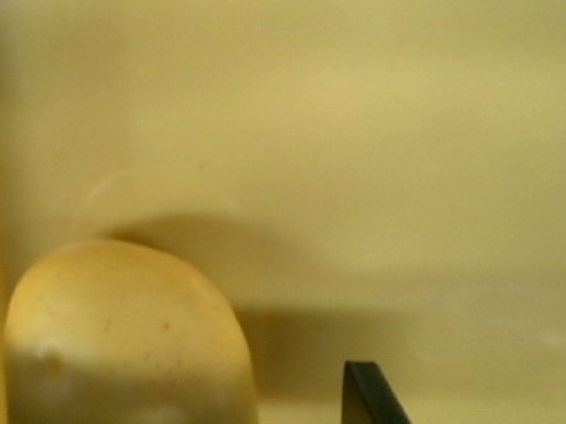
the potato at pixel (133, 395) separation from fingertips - 2.2 cm
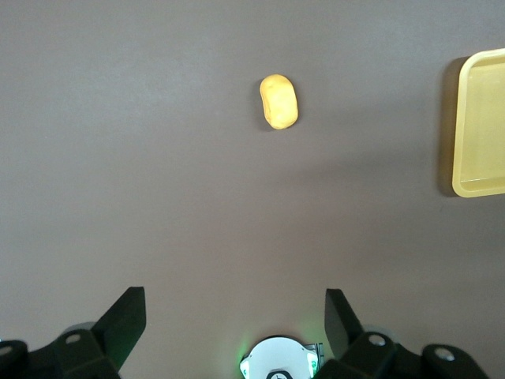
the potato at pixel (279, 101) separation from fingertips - 40.1 cm
